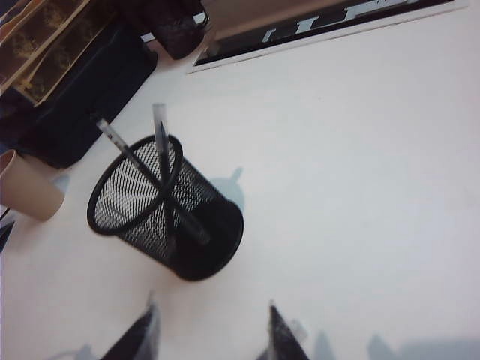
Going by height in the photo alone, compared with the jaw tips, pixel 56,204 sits higher.
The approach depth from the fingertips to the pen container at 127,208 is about 17.5 cm.
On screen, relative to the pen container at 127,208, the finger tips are lower.
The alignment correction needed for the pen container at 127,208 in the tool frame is 9.6 cm left and 9.5 cm down.
